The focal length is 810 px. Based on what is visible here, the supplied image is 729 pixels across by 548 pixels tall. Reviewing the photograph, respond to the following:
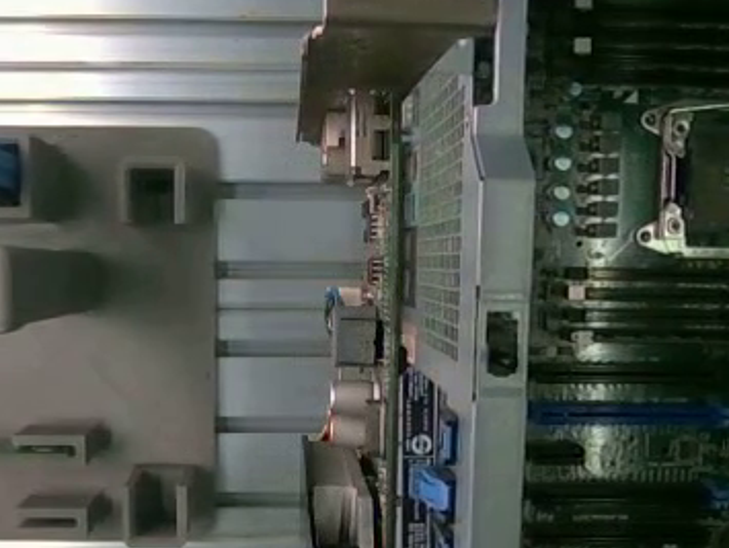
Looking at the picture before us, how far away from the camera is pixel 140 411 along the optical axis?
1.313ft

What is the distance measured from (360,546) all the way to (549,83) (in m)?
0.31

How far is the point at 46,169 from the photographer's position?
374mm

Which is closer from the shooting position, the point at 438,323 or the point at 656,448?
the point at 438,323

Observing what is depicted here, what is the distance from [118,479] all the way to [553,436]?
0.726ft

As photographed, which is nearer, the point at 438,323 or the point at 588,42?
the point at 438,323

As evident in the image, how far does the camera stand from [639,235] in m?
0.41

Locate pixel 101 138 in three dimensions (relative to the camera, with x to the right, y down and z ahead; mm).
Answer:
(-129, -67, 396)

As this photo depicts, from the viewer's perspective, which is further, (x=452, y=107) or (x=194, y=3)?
(x=194, y=3)

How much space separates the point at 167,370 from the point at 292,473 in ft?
0.28

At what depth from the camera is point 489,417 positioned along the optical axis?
9.82 inches

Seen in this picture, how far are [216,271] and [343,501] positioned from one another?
279 millimetres

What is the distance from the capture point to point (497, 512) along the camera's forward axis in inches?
9.83

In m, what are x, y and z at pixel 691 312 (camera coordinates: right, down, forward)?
(0.161, 0.020, 0.410)

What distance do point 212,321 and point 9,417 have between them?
4.51 inches

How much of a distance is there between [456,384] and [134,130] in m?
0.22

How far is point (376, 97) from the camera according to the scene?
5.57 inches

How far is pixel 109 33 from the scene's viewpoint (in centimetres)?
40.0

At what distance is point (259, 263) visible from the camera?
41.0 cm

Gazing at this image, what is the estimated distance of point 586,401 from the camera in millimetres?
405

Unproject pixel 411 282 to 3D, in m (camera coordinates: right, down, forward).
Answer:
(0.021, 0.004, 0.376)
